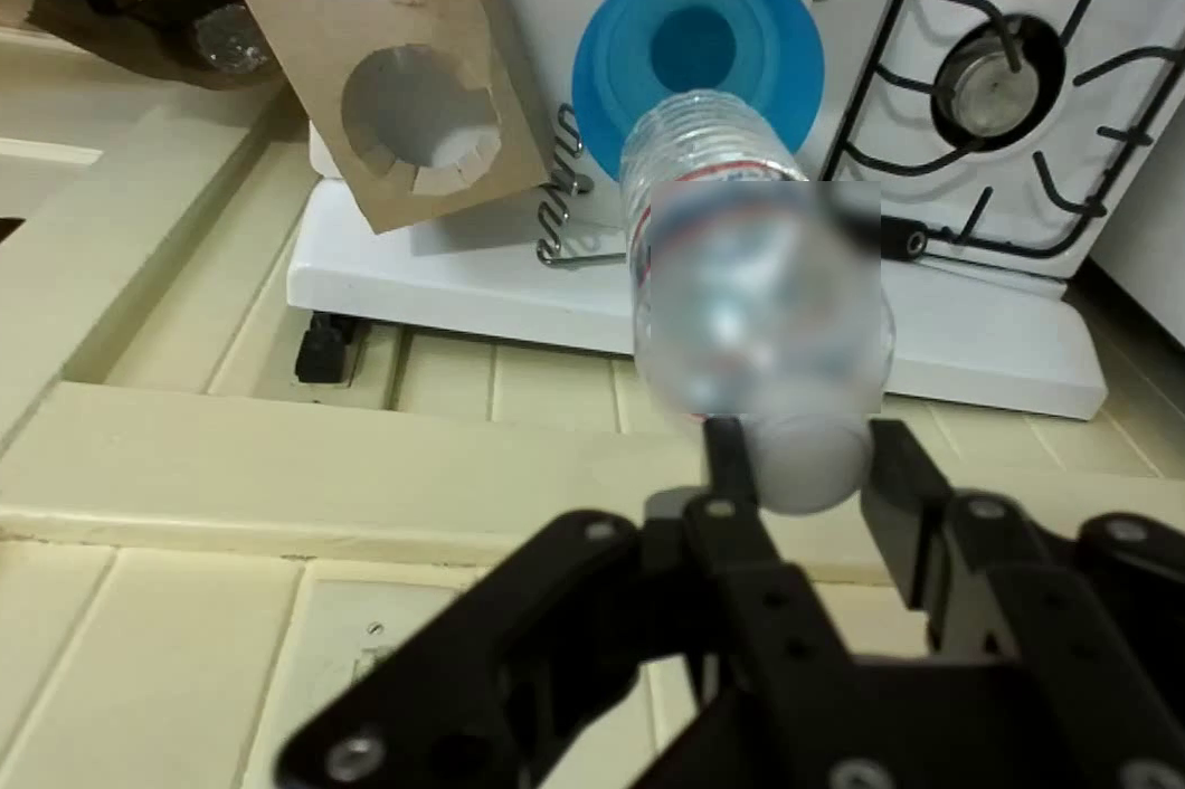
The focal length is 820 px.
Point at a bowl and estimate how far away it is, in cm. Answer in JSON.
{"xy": [615, 81], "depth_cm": 40.9}
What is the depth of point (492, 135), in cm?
45.5
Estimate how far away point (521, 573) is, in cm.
10.9
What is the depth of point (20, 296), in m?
0.49
